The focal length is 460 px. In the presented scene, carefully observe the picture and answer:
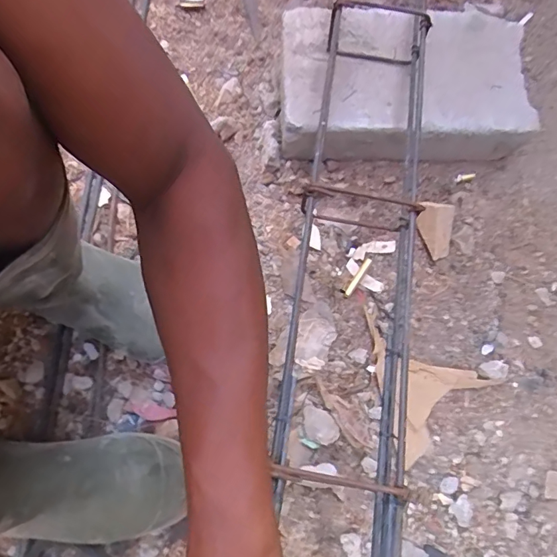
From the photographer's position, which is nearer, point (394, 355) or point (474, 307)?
point (394, 355)

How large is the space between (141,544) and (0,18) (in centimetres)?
49.6

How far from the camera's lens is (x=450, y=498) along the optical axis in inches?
19.56

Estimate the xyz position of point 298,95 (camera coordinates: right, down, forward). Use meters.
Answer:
(0.025, -0.232, 0.581)

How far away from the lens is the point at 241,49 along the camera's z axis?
70.3 cm

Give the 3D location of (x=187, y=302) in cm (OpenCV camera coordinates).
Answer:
(-5.4, 1.4, 27.5)

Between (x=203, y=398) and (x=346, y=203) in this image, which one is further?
(x=346, y=203)

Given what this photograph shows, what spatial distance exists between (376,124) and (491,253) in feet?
0.732

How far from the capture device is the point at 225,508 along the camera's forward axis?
0.872 ft

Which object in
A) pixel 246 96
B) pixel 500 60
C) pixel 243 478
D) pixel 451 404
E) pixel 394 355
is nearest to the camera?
pixel 243 478

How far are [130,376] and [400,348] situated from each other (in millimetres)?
317

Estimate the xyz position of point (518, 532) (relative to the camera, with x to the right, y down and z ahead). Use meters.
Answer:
(0.257, 0.272, 0.490)

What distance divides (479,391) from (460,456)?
0.077 metres

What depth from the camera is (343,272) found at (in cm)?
58.8

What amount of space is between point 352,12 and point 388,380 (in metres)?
0.487

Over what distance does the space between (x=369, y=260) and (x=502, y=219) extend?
19.0cm

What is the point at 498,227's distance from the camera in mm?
604

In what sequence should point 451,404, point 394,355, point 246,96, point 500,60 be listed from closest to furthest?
point 394,355, point 451,404, point 500,60, point 246,96

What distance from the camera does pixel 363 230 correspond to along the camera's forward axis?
1.961 feet

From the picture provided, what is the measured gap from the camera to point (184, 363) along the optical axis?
282mm

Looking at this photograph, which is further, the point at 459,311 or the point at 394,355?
the point at 459,311

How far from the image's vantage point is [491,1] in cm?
67.6

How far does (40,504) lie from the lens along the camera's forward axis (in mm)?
399
